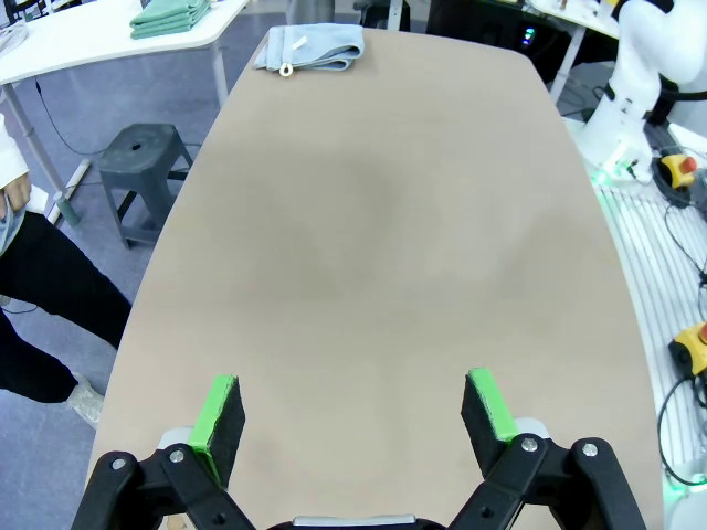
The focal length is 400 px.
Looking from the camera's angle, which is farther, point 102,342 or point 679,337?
point 102,342

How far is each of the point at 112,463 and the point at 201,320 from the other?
1.060 ft

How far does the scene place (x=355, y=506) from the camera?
0.303m

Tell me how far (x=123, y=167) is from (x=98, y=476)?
136.0 cm

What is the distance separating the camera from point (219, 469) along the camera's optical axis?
9.8 cm

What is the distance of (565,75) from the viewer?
145.9 centimetres

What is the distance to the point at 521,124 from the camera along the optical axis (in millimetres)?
614

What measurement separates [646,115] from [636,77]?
91mm

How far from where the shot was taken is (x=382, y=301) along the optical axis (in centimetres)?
41.5

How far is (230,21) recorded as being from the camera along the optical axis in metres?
0.847

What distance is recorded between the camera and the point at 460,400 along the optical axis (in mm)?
359

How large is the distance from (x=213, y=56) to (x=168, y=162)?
16.24 inches

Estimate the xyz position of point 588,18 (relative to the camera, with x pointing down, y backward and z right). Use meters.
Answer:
(-0.976, -1.126, 0.908)

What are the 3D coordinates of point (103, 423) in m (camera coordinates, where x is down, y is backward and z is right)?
(0.149, -0.320, -0.244)

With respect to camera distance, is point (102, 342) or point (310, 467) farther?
point (102, 342)

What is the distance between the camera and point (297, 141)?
54.9 cm

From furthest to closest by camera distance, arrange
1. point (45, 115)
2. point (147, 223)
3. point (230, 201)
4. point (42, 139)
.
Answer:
point (45, 115)
point (42, 139)
point (147, 223)
point (230, 201)

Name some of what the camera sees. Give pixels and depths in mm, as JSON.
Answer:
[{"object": "grey stool", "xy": [138, 166], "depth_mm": 1168}]
